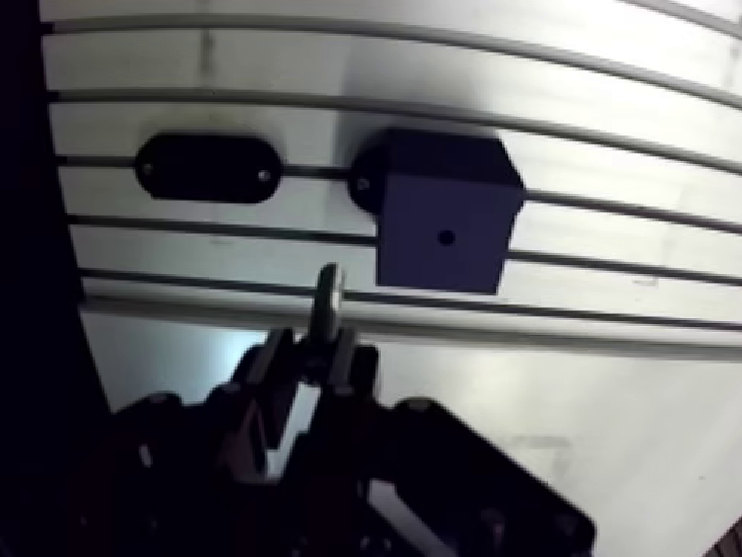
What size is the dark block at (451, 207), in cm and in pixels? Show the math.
Actual size ≈ 9.4 cm
Endpoints: (444, 289), (458, 137)
Size in pixels = √((458 − 444)² + (289 − 137)²) = 153 px
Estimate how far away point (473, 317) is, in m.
0.448
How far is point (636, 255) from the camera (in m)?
0.417
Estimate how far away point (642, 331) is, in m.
0.466
